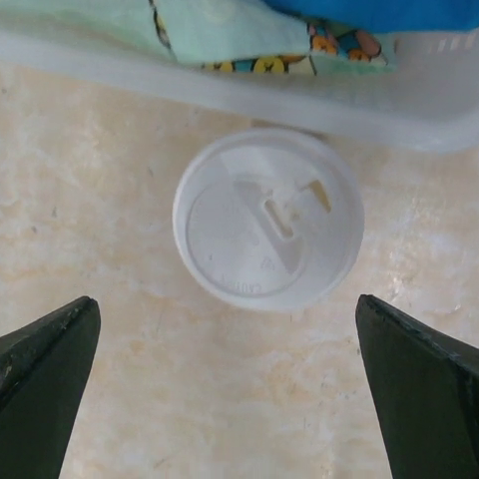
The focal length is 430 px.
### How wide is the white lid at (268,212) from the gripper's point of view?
8.7 centimeters

